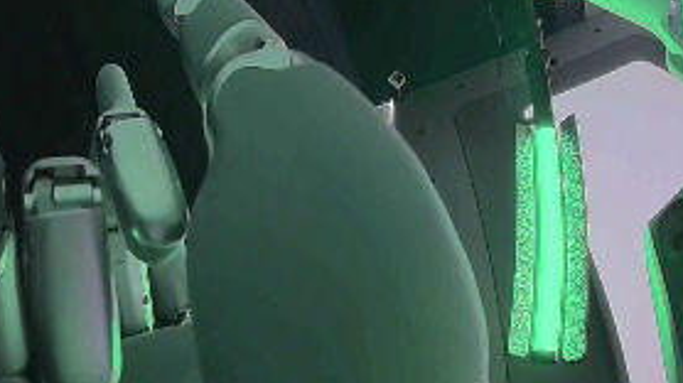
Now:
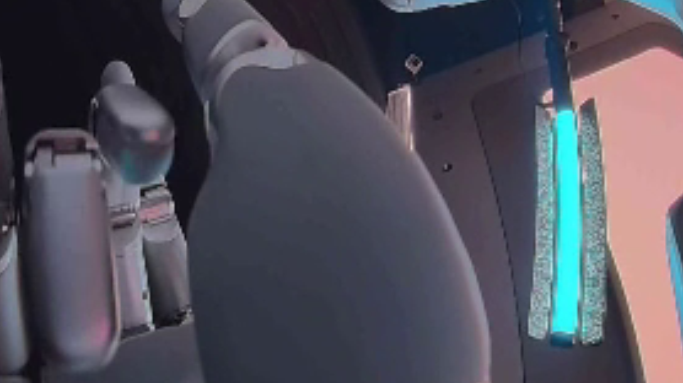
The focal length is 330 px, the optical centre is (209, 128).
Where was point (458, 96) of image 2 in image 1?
[440, 112]
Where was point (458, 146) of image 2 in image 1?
[440, 161]
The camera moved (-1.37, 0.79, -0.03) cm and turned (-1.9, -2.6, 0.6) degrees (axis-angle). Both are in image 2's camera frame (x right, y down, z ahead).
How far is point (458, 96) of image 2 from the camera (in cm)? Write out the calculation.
In image 1: (440, 112)
Lens distortion: too large to triangulate
Depth by eye ≈ 246.3 cm
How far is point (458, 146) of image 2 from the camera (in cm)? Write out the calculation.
In image 1: (440, 161)
Lens distortion: too large to triangulate
Depth by eye ≈ 215.6 cm
